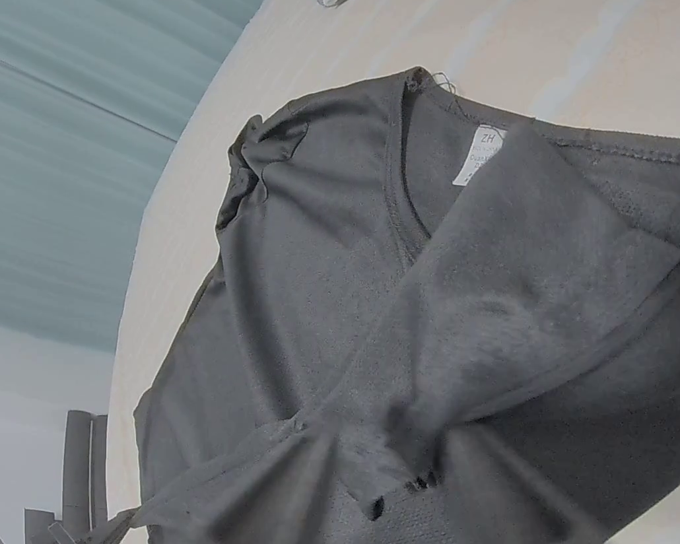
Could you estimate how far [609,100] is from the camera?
100 mm

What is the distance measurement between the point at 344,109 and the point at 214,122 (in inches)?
22.31

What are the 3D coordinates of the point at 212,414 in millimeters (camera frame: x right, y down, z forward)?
(-113, 124, 285)

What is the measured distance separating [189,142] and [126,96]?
0.726m

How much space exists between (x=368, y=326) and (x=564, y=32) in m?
0.176

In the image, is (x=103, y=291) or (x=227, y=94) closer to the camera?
(x=227, y=94)

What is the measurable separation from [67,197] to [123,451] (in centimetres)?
150.6

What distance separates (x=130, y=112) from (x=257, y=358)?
1614 millimetres

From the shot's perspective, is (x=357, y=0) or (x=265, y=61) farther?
(x=265, y=61)

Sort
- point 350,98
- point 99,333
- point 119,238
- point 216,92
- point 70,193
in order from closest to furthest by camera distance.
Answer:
point 350,98, point 216,92, point 70,193, point 119,238, point 99,333

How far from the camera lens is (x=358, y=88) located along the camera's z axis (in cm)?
22.6

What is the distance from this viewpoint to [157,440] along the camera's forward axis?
1.295ft

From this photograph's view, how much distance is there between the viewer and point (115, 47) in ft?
3.702

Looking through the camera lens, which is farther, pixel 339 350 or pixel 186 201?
pixel 186 201

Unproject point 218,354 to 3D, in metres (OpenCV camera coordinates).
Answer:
(-0.110, 0.075, 0.302)

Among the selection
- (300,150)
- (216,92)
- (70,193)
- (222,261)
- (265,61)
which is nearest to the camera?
(300,150)

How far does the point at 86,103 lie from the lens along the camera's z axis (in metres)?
1.237

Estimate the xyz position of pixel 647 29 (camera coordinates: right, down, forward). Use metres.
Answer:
(0.126, -0.100, 0.087)

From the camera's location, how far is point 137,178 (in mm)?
1556

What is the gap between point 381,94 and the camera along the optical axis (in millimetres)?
204

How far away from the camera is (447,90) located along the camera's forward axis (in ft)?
0.570

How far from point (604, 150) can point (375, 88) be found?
6.16 inches

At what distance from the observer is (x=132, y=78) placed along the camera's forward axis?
1238 mm
